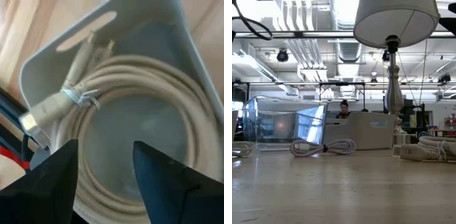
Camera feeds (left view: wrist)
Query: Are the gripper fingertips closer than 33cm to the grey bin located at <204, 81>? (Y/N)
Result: Y
